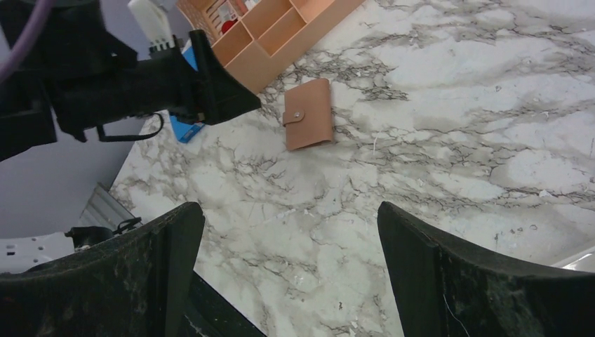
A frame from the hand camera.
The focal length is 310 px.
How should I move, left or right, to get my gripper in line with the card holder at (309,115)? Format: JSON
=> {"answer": "right"}
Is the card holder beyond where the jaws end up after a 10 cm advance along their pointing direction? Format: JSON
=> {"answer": true}
